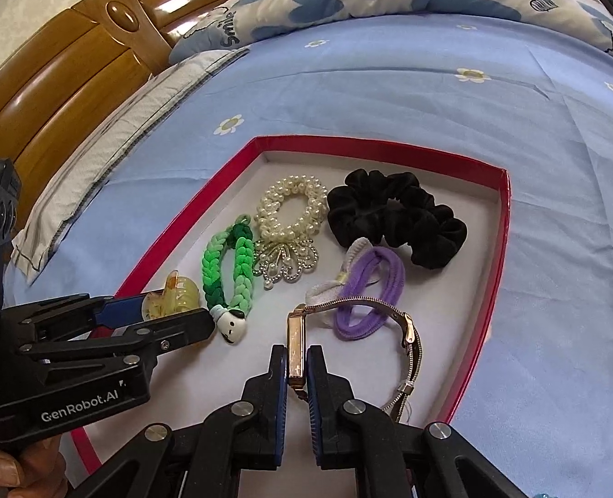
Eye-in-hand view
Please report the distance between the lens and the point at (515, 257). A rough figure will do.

About 0.13 m.

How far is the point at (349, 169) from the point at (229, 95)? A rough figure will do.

~0.35 m

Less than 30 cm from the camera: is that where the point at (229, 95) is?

no

